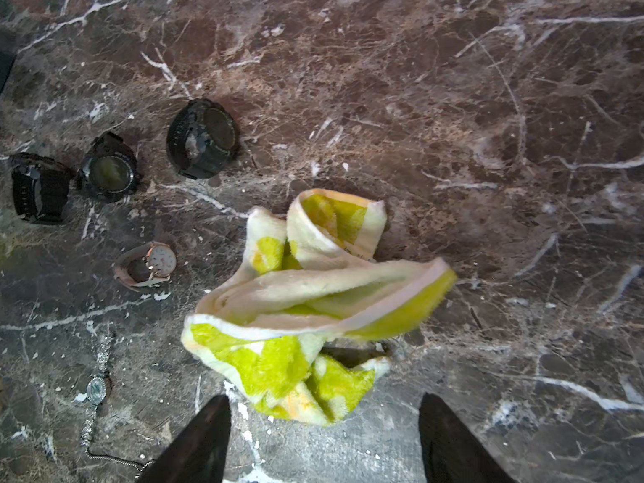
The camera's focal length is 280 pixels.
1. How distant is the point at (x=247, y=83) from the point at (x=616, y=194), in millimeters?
Around 348 mm.
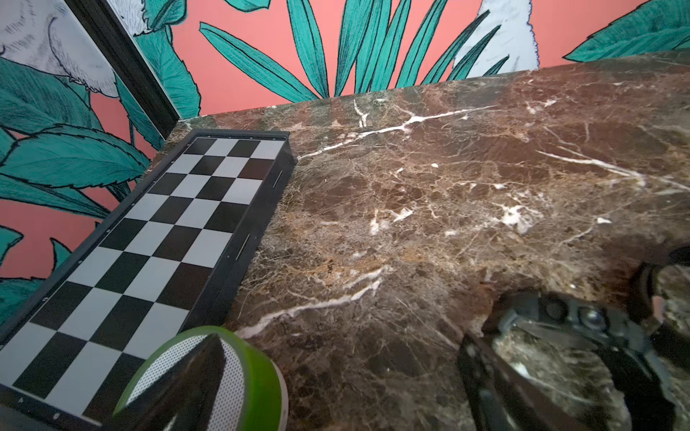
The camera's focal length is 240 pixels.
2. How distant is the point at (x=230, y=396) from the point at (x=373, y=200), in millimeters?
Around 178 mm.
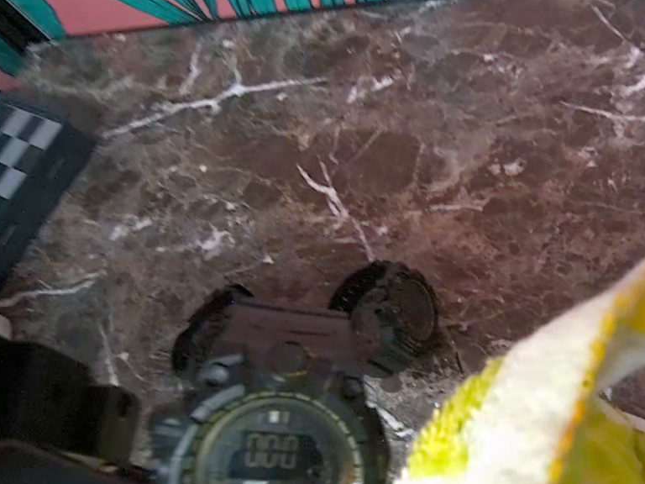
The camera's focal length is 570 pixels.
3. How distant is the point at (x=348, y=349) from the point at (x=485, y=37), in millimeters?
Around 416 mm.
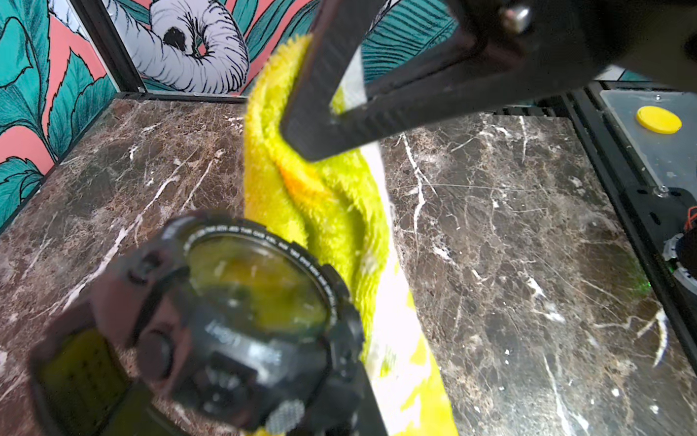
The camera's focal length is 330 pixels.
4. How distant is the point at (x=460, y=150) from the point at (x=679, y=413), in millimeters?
Around 303 mm.
